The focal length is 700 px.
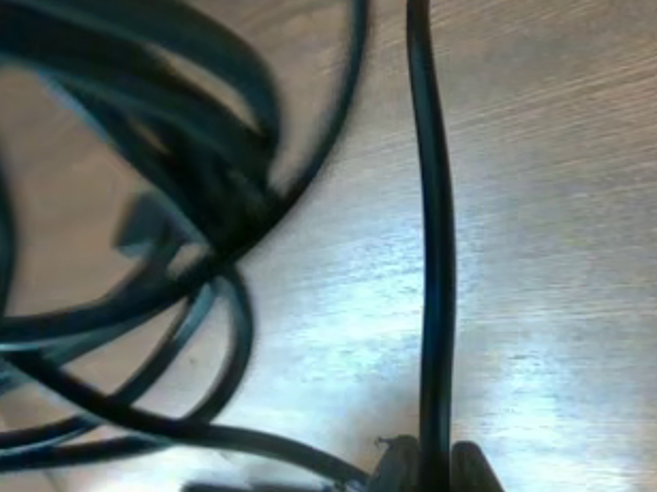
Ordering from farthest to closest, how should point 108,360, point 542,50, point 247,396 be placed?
1. point 108,360
2. point 247,396
3. point 542,50

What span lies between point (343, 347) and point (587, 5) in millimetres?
265

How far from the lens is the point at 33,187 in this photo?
58.9 cm

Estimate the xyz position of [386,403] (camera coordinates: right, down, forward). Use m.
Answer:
(0.038, 0.099, 0.444)

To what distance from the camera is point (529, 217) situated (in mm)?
305

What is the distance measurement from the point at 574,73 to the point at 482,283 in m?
0.122

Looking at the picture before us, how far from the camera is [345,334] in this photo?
433mm

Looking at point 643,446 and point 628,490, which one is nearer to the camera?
point 643,446

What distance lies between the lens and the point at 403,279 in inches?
14.85

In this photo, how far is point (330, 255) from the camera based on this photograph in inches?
15.93

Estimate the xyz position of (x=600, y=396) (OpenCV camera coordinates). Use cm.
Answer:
(13.5, 7.5, 33.1)

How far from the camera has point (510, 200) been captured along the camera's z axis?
30.8 centimetres

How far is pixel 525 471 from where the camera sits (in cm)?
39.4

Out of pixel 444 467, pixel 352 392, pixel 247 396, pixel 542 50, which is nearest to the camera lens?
pixel 444 467

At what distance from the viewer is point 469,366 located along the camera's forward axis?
14.92 inches

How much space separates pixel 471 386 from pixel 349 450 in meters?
0.144

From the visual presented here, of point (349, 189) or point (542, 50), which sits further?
point (349, 189)

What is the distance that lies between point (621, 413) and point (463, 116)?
6.56 inches

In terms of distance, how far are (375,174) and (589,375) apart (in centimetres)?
14.6

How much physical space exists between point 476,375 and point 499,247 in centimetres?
8.9

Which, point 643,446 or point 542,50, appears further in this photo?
point 643,446

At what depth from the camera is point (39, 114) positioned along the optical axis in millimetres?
525

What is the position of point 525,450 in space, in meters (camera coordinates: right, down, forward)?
(0.112, 0.116, 0.385)
